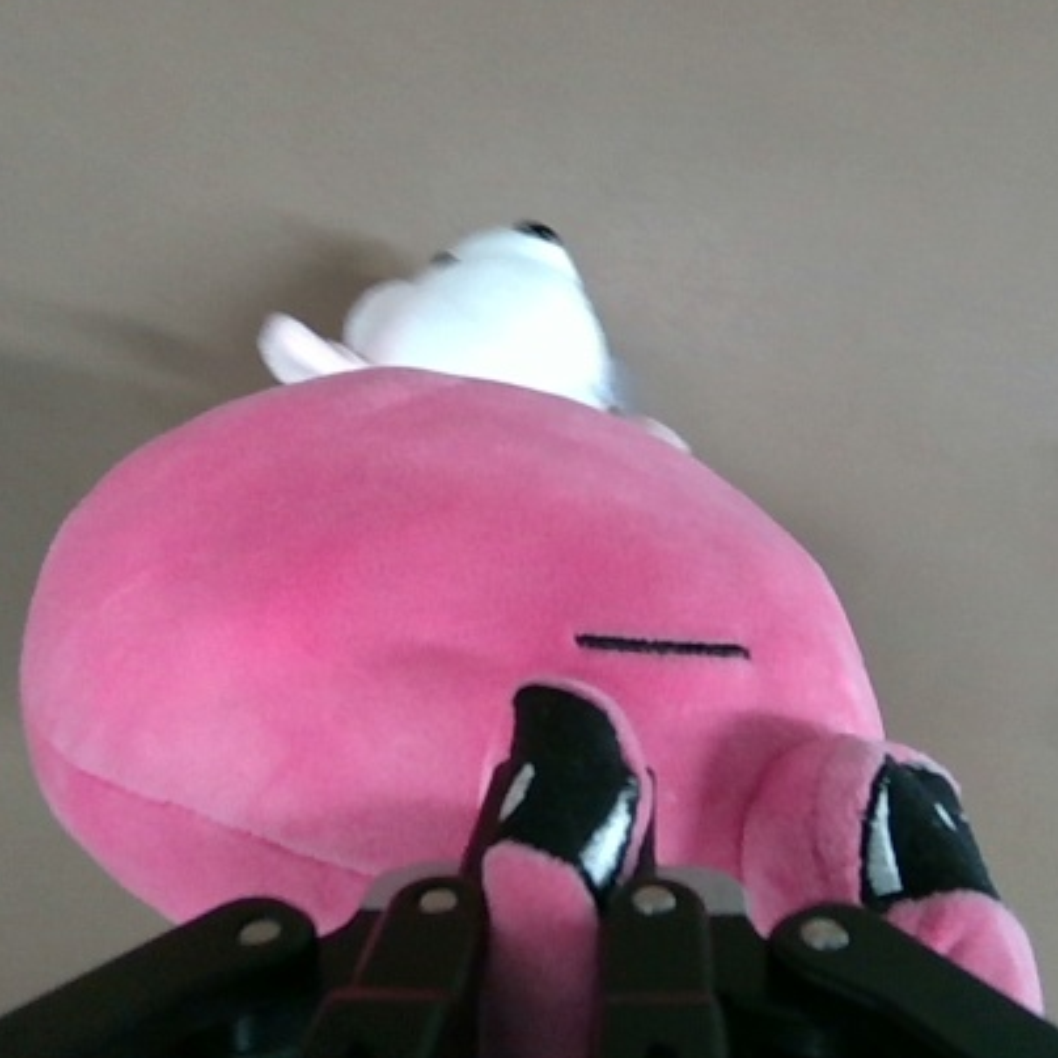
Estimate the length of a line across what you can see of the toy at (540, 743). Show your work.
True size ~ 18.1 cm
Opposite edges: (84, 503), (1036, 1005)
Apparent size = sqrt((1036 - 84)**2 + (1005 - 503)**2) = 1076 px
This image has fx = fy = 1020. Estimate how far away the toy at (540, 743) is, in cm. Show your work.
Distance = focal length * true size / apparent size = 1020 * 18.1 / 1076 = 17.2 cm
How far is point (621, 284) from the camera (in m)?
0.561
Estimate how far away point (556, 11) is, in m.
0.515
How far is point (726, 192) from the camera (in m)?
0.578
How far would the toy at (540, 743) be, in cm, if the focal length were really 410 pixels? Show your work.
Distance = focal length * true size / apparent size = 410 * 18.1 / 1076 = 6.9 cm
